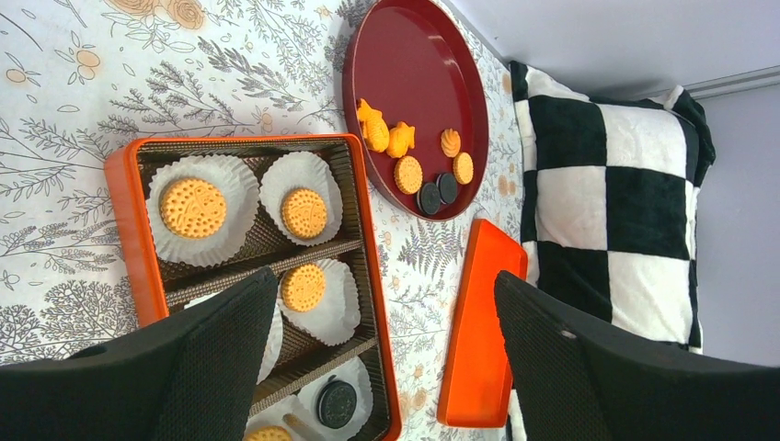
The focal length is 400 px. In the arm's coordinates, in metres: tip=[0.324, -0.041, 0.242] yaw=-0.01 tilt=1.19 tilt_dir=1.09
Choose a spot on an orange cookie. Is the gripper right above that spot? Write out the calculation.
Orange cookie: pixel (193, 206)
Going straight down, the gripper lands at: (166, 268)
Error right in the image ≈ 0.014 m
Error up in the image ≈ 0.048 m
Image right, in the arm's axes = (cos(yaw), sin(yaw)) = (cos(-0.01), sin(-0.01)) = (1.000, -0.010)
Image up, in the arm's axes = (-sin(yaw), cos(yaw)) = (0.010, 1.000)
Move = error right · image right + error up · image up = 0.014 · (1.000, -0.010) + 0.048 · (0.010, 1.000) = (0.014, 0.048) m
New position = tip + move = (0.324, -0.041) + (0.014, 0.048) = (0.338, 0.007) m
Distance to move = √(0.014² + 0.048²) = 0.050 m
Lined up (within 0.02 m)? 0.050 ≥ 0.02, so no
